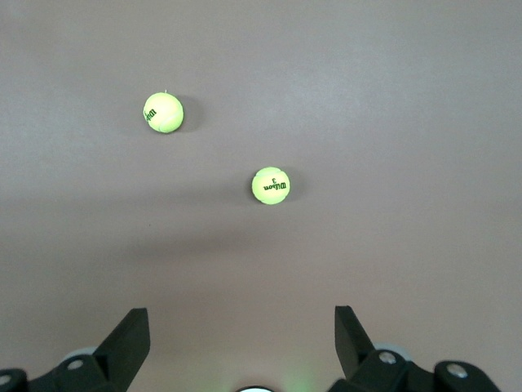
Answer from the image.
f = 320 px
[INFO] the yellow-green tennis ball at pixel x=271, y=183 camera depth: 55.1 cm
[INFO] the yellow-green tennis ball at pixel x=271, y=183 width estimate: 6.7 cm
